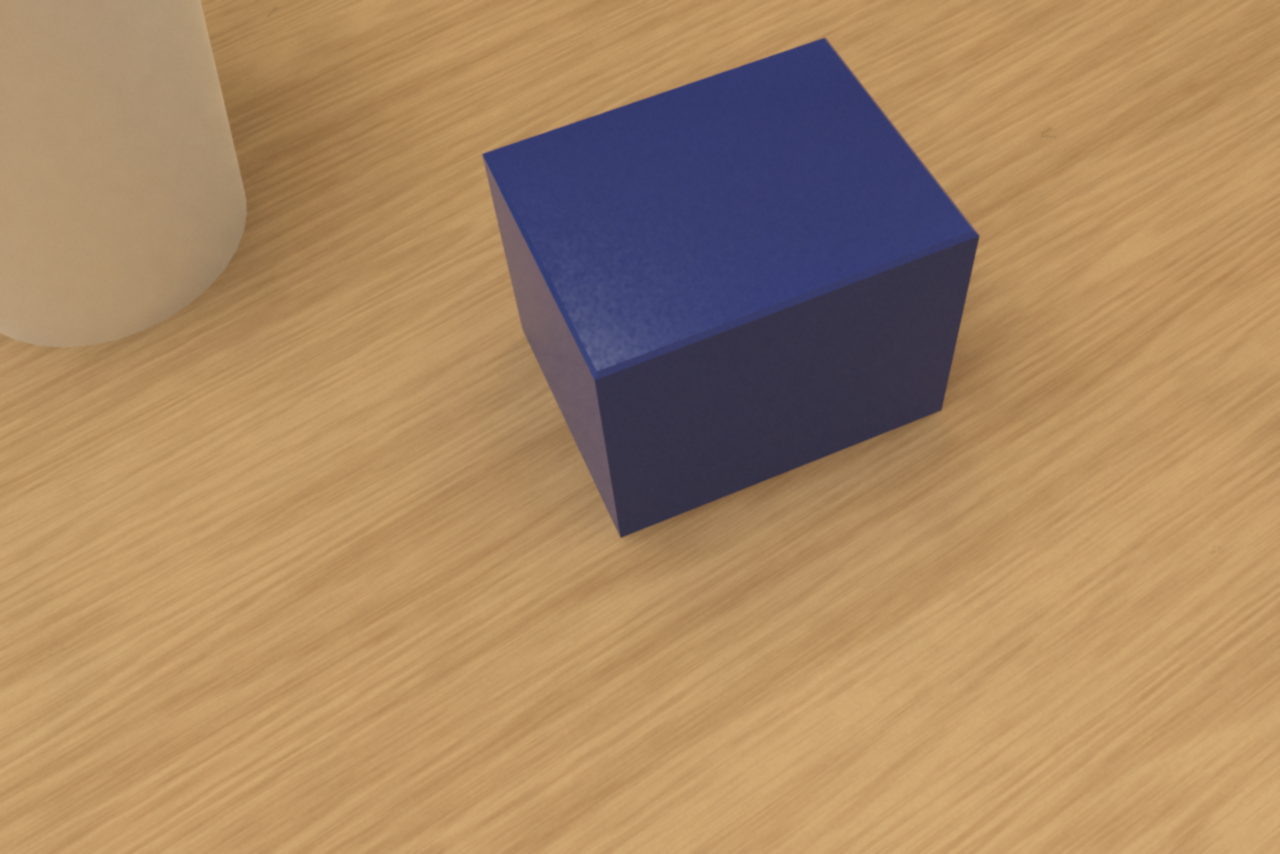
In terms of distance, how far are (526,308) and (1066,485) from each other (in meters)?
0.10

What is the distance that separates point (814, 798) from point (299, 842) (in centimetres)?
8.3

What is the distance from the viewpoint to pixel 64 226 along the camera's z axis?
9.41 inches

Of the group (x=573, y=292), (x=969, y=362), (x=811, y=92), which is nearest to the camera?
(x=573, y=292)

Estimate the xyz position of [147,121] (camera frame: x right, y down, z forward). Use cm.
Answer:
(-8.9, -5.5, 23.6)

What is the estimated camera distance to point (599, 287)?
20.6cm

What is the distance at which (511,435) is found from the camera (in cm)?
25.2

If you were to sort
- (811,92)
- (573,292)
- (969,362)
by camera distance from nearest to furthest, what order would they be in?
1. (573,292)
2. (811,92)
3. (969,362)

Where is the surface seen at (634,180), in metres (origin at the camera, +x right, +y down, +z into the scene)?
(-0.001, -0.041, 0.218)

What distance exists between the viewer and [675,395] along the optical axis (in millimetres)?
208

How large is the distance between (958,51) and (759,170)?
112mm

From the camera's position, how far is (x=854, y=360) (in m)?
0.22

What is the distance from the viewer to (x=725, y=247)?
0.21 meters

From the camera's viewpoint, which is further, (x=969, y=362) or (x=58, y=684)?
(x=969, y=362)

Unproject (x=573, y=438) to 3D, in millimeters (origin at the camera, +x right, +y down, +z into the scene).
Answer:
(-13, 2, 251)

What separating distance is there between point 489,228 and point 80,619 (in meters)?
0.11

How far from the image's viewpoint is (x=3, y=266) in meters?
0.24

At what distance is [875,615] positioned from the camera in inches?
8.90

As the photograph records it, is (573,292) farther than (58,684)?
No

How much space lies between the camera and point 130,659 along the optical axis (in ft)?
0.76

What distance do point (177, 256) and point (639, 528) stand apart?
111mm
